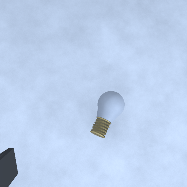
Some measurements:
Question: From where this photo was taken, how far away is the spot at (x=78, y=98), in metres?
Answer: 0.374 metres.

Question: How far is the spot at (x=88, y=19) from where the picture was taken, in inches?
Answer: 16.5 inches.

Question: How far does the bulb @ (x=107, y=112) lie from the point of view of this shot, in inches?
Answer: 12.9 inches.

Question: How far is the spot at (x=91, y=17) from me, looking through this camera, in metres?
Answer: 0.420 metres.

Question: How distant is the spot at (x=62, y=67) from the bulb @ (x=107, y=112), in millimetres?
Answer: 122 millimetres.

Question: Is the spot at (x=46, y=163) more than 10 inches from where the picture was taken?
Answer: Yep.

